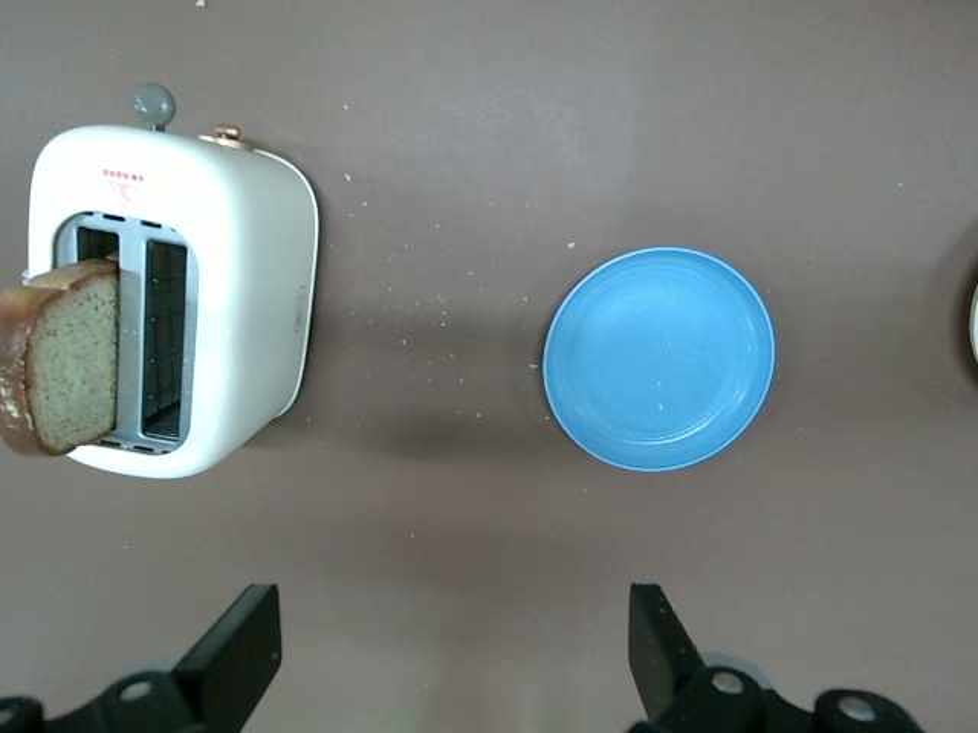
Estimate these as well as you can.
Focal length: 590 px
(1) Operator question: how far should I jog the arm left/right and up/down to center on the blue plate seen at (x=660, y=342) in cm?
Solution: Correction is 15.6cm right and 5.7cm up.
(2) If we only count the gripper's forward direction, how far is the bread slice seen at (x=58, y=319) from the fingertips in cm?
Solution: Approximately 16.0cm.
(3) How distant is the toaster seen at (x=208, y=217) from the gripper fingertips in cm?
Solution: 28.8cm.
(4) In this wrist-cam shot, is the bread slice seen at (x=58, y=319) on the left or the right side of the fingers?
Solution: From what I can see, left.
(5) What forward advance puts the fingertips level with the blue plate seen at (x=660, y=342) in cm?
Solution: Approx. 36.3cm.
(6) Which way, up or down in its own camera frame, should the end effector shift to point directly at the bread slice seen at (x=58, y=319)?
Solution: Up, in the image.
